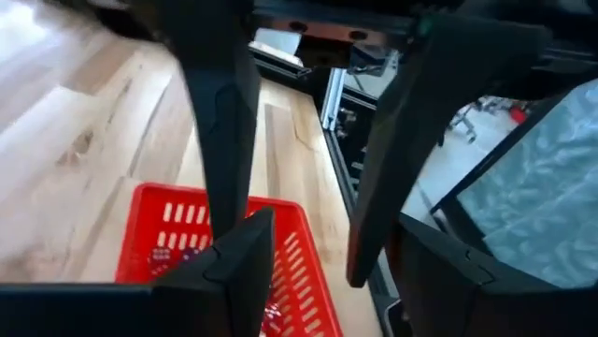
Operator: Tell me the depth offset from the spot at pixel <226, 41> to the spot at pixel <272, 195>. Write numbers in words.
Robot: Twenty-four centimetres
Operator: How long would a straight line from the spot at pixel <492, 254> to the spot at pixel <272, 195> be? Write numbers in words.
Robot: One hundred ninety-eight centimetres
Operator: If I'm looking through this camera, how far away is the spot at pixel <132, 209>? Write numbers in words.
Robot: Seventeen centimetres
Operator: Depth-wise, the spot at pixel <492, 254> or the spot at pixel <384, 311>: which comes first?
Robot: The spot at pixel <384, 311>
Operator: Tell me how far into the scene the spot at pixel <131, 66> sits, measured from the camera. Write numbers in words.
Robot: Thirty-eight centimetres
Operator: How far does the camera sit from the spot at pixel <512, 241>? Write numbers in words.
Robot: One hundred seventy-five centimetres
